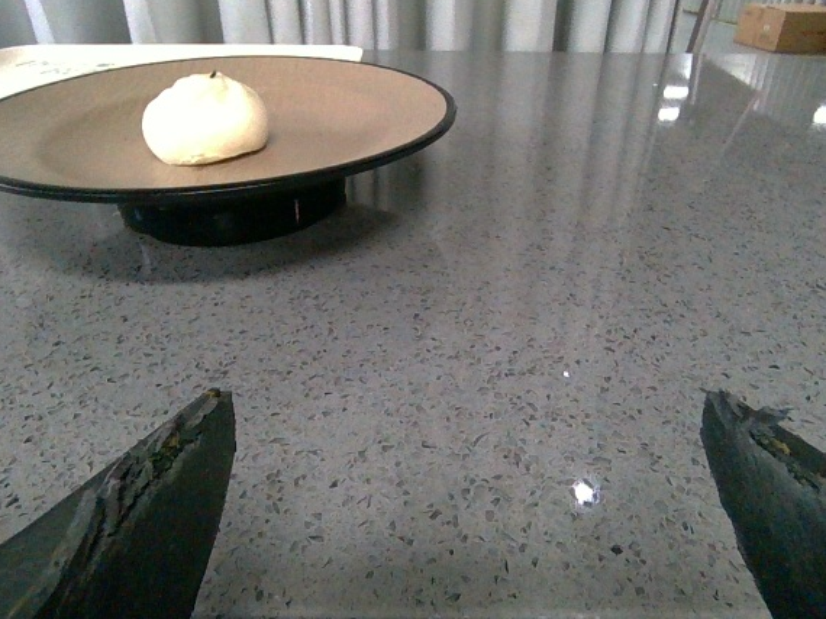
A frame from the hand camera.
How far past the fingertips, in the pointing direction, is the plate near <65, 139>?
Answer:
That'd be 207 millimeters.
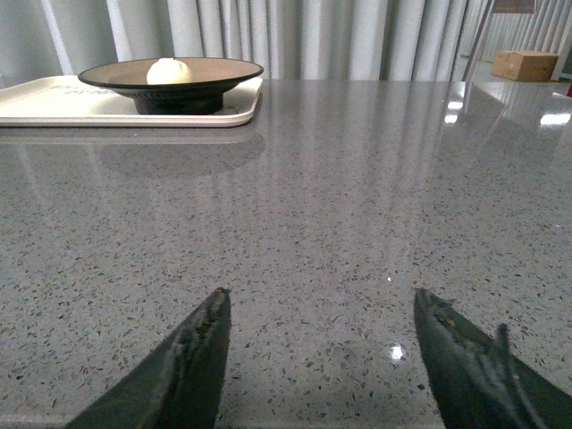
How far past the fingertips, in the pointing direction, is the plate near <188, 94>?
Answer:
That'd be 343 millimeters.
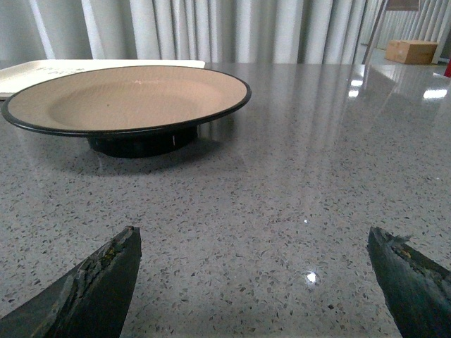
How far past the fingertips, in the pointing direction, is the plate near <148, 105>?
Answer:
That'd be 243 millimeters.
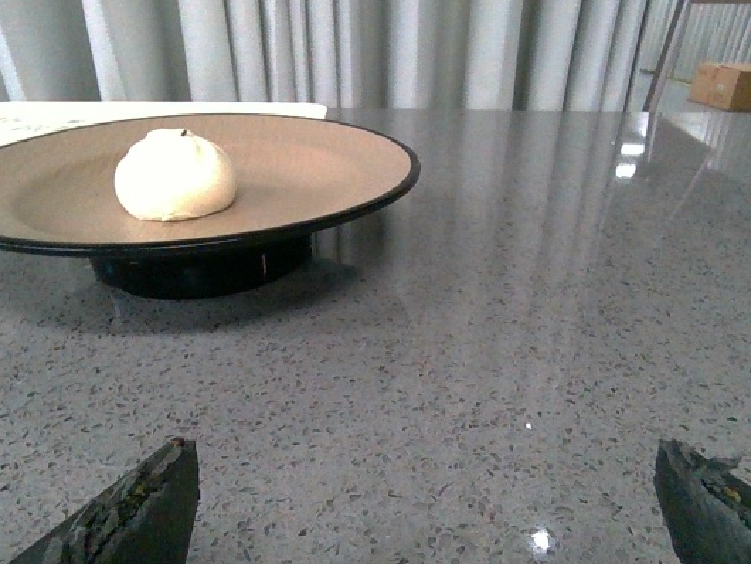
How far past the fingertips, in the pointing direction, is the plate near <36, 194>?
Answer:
That'd be 205 millimeters.
